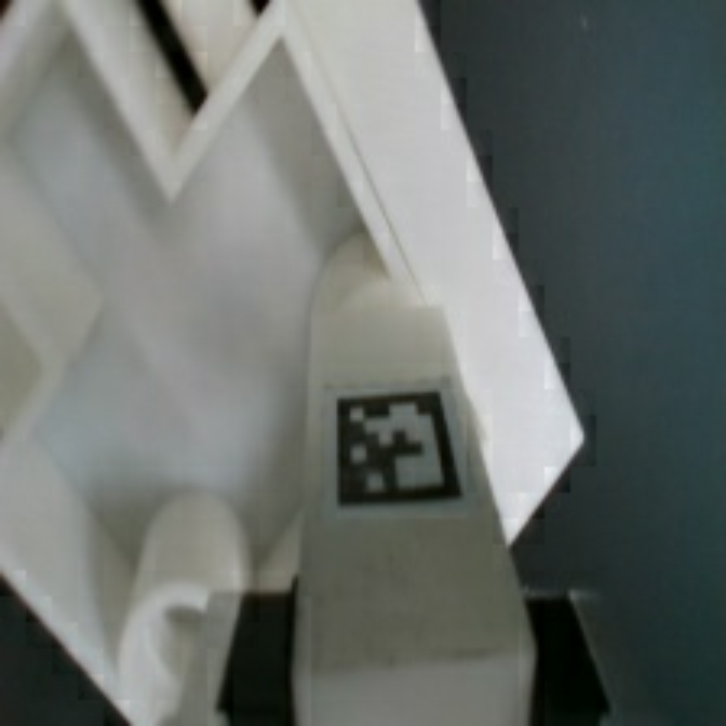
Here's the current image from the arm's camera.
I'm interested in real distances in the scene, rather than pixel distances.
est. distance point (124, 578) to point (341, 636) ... 116 mm
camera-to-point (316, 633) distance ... 66 mm
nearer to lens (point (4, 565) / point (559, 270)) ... point (4, 565)
